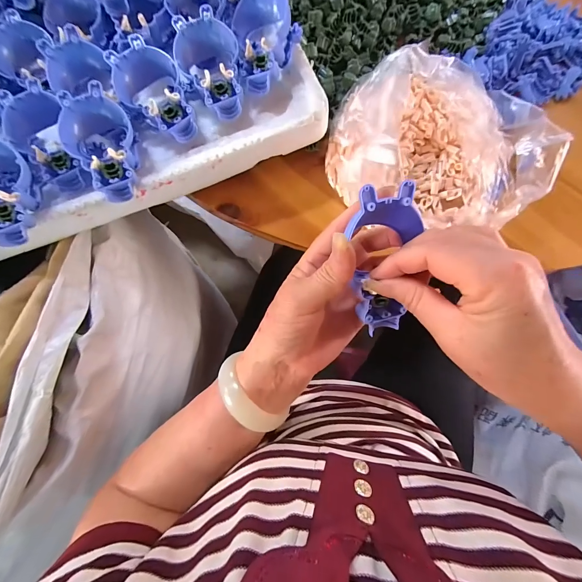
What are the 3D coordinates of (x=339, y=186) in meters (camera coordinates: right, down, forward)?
(0.053, -0.117, 0.329)

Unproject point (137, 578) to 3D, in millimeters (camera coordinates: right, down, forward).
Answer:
(-84, 157, 161)

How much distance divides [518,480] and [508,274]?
21.06 inches

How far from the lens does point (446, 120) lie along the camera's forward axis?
327 mm

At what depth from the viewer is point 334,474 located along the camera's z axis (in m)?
0.206

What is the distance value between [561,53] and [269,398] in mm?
534

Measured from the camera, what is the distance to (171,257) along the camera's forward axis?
0.493m

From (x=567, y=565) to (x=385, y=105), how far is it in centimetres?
37.1

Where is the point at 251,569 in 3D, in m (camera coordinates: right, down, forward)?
(-0.019, 0.134, 0.143)

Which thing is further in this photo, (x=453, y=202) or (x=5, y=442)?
(x=453, y=202)

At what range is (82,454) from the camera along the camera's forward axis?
0.925 feet

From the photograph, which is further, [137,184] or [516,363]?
[137,184]

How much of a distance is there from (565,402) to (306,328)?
0.138 m

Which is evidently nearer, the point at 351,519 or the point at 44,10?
the point at 351,519

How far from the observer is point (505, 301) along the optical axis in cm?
13.9

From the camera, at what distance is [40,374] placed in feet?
0.837

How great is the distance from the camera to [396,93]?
29.4 centimetres

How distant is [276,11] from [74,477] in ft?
1.594

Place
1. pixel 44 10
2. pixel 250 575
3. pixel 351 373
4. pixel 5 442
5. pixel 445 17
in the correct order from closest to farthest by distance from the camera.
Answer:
pixel 250 575 < pixel 5 442 < pixel 44 10 < pixel 445 17 < pixel 351 373

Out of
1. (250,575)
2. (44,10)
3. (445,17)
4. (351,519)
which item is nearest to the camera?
(250,575)

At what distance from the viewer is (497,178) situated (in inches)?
12.38

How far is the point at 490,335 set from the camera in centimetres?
14.7

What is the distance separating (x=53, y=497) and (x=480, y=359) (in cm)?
37.3
